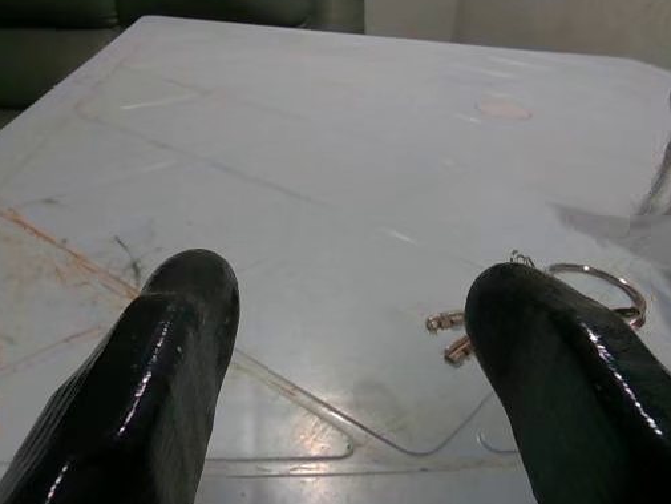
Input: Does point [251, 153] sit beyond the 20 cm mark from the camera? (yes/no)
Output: Yes
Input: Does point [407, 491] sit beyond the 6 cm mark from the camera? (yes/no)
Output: Yes
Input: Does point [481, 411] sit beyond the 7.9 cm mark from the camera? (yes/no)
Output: Yes
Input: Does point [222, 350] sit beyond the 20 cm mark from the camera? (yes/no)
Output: No
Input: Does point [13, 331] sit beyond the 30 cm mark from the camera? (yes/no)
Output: No
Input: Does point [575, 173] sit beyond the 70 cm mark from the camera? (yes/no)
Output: No
